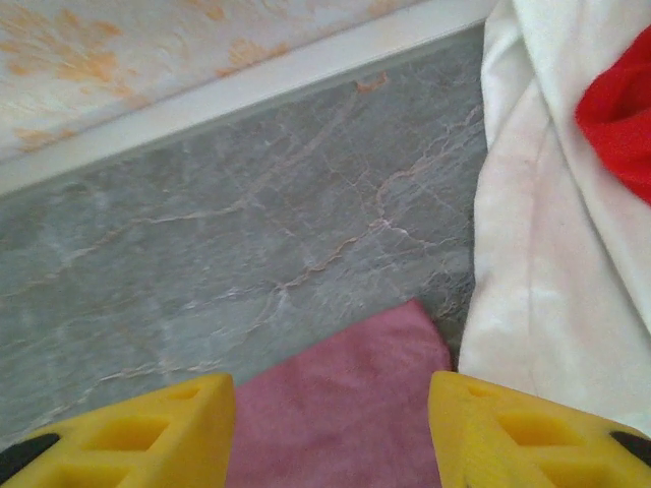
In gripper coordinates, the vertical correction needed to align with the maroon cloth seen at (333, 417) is 0.061 m down.
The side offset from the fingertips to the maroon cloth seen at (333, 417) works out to 0.001 m right.
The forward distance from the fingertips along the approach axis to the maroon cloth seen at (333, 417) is 0.044 m.
